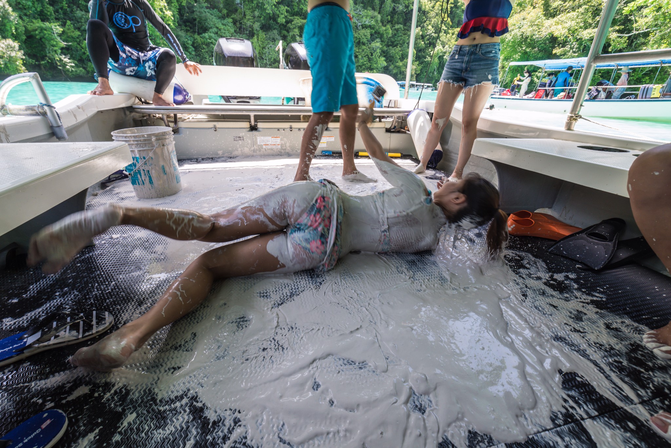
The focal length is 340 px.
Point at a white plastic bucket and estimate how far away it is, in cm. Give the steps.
Position in the image: (151, 161)
Edge pixels: (139, 127), (163, 196)
Size in the image = √((163 - 139)² + (196 - 127)²) = 73 px
Actual size ≈ 37.5 cm
Distance = focal length · actual size / size in the image = 340 · 37.5 / 73 = 174.7 cm
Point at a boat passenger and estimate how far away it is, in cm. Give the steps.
Position in the image: (280, 236)
Edge pixels: (31, 263), (498, 193)
Size in the image = √((498 - 31)² + (263 - 193)²) = 472 px
Actual size ≈ 148.4 cm
Distance = focal length · actual size / size in the image = 340 · 148.4 / 472 = 106.9 cm
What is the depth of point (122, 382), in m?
0.803
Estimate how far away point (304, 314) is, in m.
1.000
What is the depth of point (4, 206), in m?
0.736
